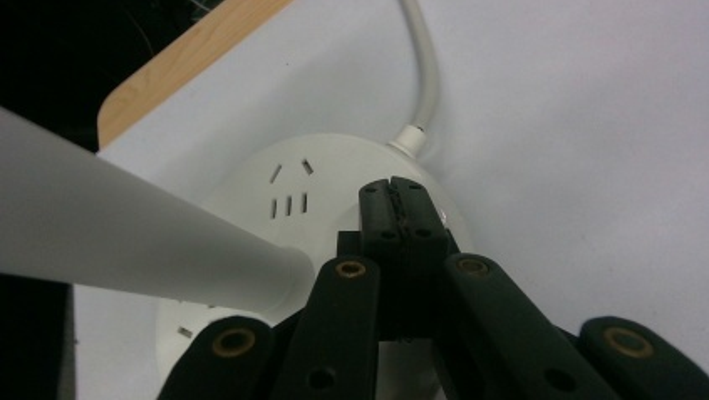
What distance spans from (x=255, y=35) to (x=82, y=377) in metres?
0.21

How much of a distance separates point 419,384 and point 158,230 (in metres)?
0.06

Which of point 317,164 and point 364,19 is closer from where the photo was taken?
point 317,164

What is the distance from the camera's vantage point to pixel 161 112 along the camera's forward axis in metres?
0.24

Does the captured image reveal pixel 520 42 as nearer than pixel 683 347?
No

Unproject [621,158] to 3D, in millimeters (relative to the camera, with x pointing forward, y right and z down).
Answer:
(118, 88, -14)

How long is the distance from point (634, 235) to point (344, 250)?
0.09 meters

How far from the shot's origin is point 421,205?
0.286ft

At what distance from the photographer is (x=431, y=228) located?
79 millimetres

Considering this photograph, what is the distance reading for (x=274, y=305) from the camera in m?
0.11

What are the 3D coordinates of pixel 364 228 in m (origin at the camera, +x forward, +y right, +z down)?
(0.081, 0.002, 0.006)

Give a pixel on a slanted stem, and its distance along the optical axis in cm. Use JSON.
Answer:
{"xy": [126, 231], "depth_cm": 6.4}

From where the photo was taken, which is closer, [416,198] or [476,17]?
[416,198]

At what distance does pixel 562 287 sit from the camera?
112mm

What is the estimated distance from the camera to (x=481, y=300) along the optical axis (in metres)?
0.06

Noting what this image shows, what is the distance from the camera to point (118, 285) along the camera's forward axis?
69 millimetres

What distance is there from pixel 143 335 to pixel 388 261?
0.500ft

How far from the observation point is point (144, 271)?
7.0 cm
